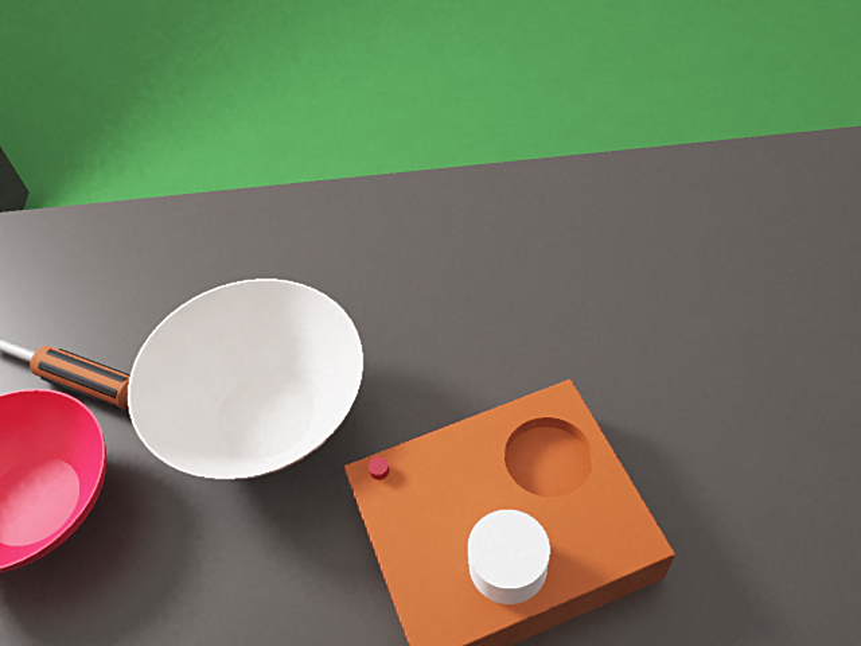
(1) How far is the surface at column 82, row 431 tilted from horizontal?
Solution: Approximately 50°
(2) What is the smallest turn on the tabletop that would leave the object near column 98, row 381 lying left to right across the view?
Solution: Approximately 24°
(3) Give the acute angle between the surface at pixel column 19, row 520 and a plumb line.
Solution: Approximately 90°
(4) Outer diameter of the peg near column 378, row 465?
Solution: Approximately 0.01 metres
